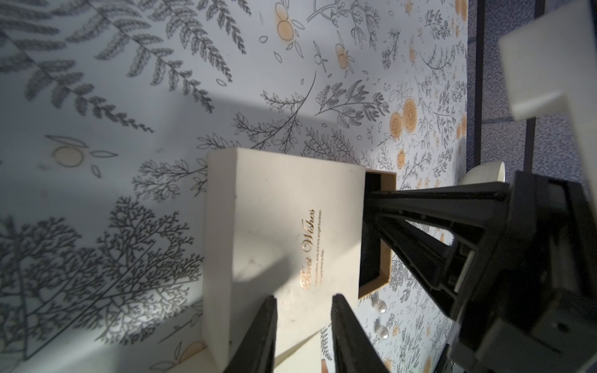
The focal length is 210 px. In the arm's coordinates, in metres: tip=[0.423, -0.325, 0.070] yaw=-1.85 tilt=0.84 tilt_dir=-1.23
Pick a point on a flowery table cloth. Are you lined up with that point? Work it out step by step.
Flowery table cloth: at (113, 96)
Spot straight below the gripper: (287, 295)
Gap right in the picture ≈ -0.062 m
Gap up in the picture ≈ 0.084 m
Picture right, in the arm's axes = (cos(yaw), sin(yaw)) = (cos(-1.85), sin(-1.85)) = (-0.276, -0.961)
Picture up, in the arm's axes = (-sin(yaw), cos(yaw)) = (0.961, -0.276)
Move = gap right * picture right + gap up * picture up = -0.062 * (-0.276, -0.961) + 0.084 * (0.961, -0.276) = (0.098, 0.036) m
Goal = tip + move = (0.423, -0.325) + (0.098, 0.036) = (0.521, -0.289) m
Length of the move = sqrt(0.098^2 + 0.036^2) = 0.104 m
Lined up (within 0.02 m)? 0.104 >= 0.02, so no
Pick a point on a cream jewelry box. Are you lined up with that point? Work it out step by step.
Cream jewelry box: at (280, 246)
Spot straight below the gripper: (287, 295)
Gap right in the picture ≈ -0.004 m
Gap up in the picture ≈ 0.024 m
Picture right, in the arm's axes = (cos(yaw), sin(yaw)) = (cos(-1.85), sin(-1.85)) = (-0.276, -0.961)
Picture up, in the arm's axes = (-sin(yaw), cos(yaw)) = (0.961, -0.276)
Move = gap right * picture right + gap up * picture up = -0.004 * (-0.276, -0.961) + 0.024 * (0.961, -0.276) = (0.024, -0.003) m
Goal = tip + move = (0.423, -0.325) + (0.024, -0.003) = (0.447, -0.328) m
Length of the move = sqrt(0.024^2 + (-0.003)^2) = 0.024 m
Lined up (within 0.02 m)? 0.024 >= 0.02, so no
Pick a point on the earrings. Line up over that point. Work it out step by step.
Earrings: at (381, 306)
Spot straight below the gripper: (287, 295)
Gap right in the picture ≈ 0.153 m
Gap up in the picture ≈ -0.075 m
Picture right, in the arm's axes = (cos(yaw), sin(yaw)) = (cos(-1.85), sin(-1.85)) = (-0.276, -0.961)
Picture up, in the arm's axes = (-sin(yaw), cos(yaw)) = (0.961, -0.276)
Move = gap right * picture right + gap up * picture up = 0.153 * (-0.276, -0.961) + (-0.075) * (0.961, -0.276) = (-0.114, -0.126) m
Goal = tip + move = (0.423, -0.325) + (-0.114, -0.126) = (0.309, -0.451) m
Length of the move = sqrt((-0.114)^2 + (-0.126)^2) = 0.170 m
Already lined up (within 0.02 m)? 0.170 >= 0.02, so no
